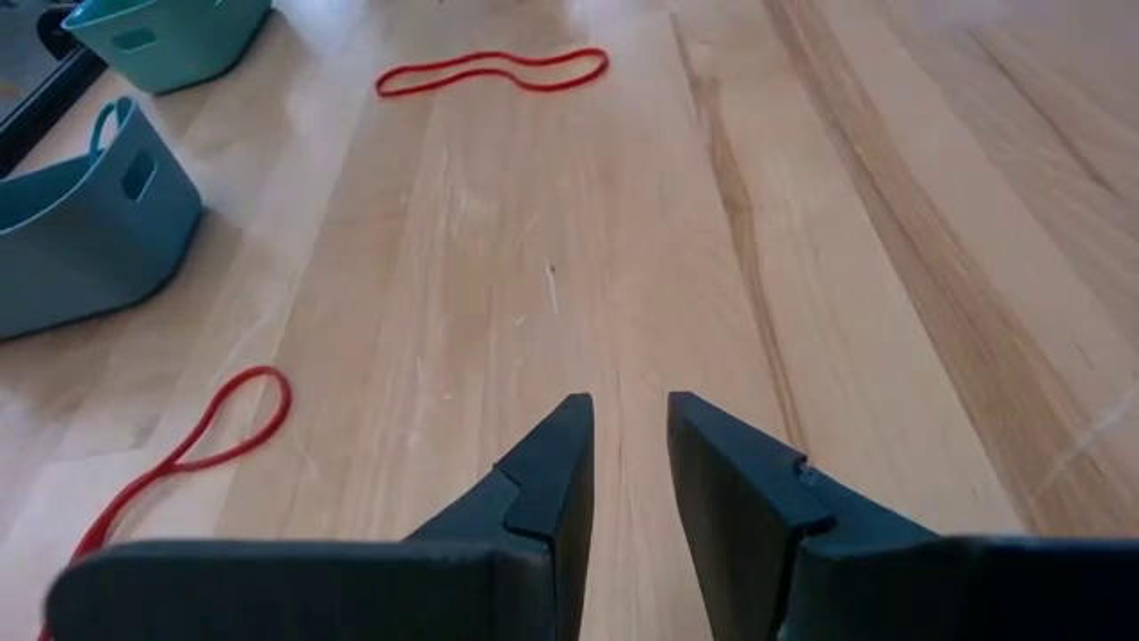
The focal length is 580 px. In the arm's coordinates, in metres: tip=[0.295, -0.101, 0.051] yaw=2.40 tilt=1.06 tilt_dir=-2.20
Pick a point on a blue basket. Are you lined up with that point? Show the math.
Blue basket: pixel (100, 212)
Going straight down, the gripper lands at: (657, 539)
Error right in the picture ≈ -0.222 m
Error up in the picture ≈ 0.141 m
Picture right, in the arm's axes = (cos(yaw), sin(yaw)) = (cos(2.40), sin(2.40)) = (-0.737, 0.675)
Picture up, in the arm's axes = (-sin(yaw), cos(yaw)) = (-0.675, -0.737)
Move = error right × picture right + error up × picture up = -0.222 × (-0.737, 0.675) + 0.141 × (-0.675, -0.737) = (0.068, -0.254) m
New position = tip + move = (0.295, -0.101) + (0.068, -0.254) = (0.363, -0.355) m
Length of the move = √(0.068² + (-0.254)²) = 0.263 m
Lined up (within 0.02 m)? 0.263 ≥ 0.02, so no
